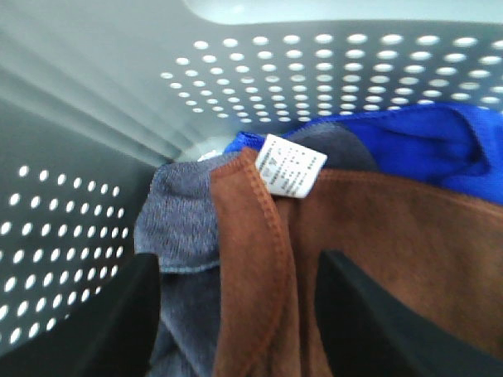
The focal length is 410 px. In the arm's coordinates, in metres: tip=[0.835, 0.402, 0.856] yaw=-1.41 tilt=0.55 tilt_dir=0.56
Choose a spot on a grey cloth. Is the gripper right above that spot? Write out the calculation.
Grey cloth: pixel (176, 226)
Where the gripper would land: (245, 276)
Error right in the image ≈ -0.042 m
Error up in the image ≈ 0.016 m
Image right, in the arm's axes = (cos(yaw), sin(yaw)) = (cos(-1.41), sin(-1.41)) = (0.160, -0.987)
Image up, in the arm's axes = (-sin(yaw), cos(yaw)) = (0.987, 0.160)
Move = error right · image right + error up · image up = -0.042 · (0.160, -0.987) + 0.016 · (0.987, 0.160) = (0.009, 0.044) m
Goal = tip + move = (0.835, 0.402) + (0.009, 0.044) = (0.844, 0.446) m
Length of the move = √(0.009² + 0.044²) = 0.045 m
Lined up (within 0.02 m)? 0.045 ≥ 0.02, so no
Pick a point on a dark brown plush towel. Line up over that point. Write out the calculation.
Dark brown plush towel: pixel (387, 268)
Where the gripper would land: (245, 276)
Error right in the image ≈ 0.048 m
Error up in the image ≈ 0.001 m
Image right, in the arm's axes = (cos(yaw), sin(yaw)) = (cos(-1.41), sin(-1.41)) = (0.160, -0.987)
Image up, in the arm's axes = (-sin(yaw), cos(yaw)) = (0.987, 0.160)
Move = error right · image right + error up · image up = 0.048 · (0.160, -0.987) + 0.001 · (0.987, 0.160) = (0.009, -0.047) m
Goal = tip + move = (0.835, 0.402) + (0.009, -0.047) = (0.844, 0.355) m
Length of the move = √(0.009² + (-0.047)²) = 0.048 m
Lined up to begin with (within 0.02 m)? 0.048 ≥ 0.02, so no
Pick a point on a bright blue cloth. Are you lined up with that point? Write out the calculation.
Bright blue cloth: pixel (420, 146)
Where the gripper would land: (245, 276)
Error right in the image ≈ 0.070 m
Error up in the image ≈ 0.055 m
Image right, in the arm's axes = (cos(yaw), sin(yaw)) = (cos(-1.41), sin(-1.41)) = (0.160, -0.987)
Image up, in the arm's axes = (-sin(yaw), cos(yaw)) = (0.987, 0.160)
Move = error right · image right + error up · image up = 0.070 · (0.160, -0.987) + 0.055 · (0.987, 0.160) = (0.065, -0.060) m
Goal = tip + move = (0.835, 0.402) + (0.065, -0.060) = (0.900, 0.342) m
Length of the move = √(0.065² + (-0.060)²) = 0.088 m
Lined up (within 0.02 m)? 0.088 ≥ 0.02, so no
